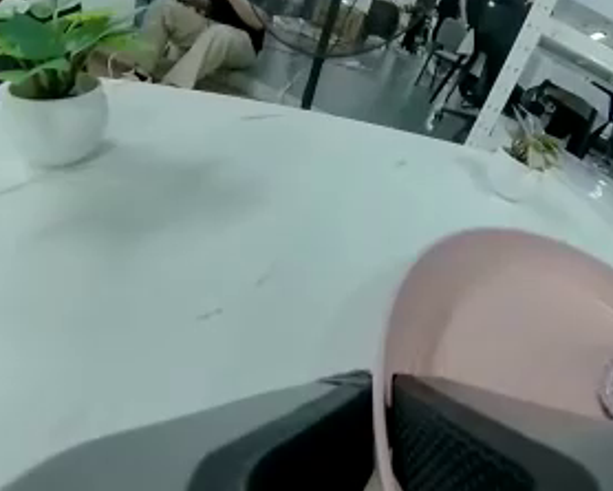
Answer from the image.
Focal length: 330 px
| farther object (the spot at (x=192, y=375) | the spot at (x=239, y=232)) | The spot at (x=239, y=232). |
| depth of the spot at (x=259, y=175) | 225 mm. |
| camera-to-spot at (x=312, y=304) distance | 154 mm. |
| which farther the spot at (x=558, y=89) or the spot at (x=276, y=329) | The spot at (x=558, y=89). |
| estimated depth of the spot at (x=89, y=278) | 136 mm. |
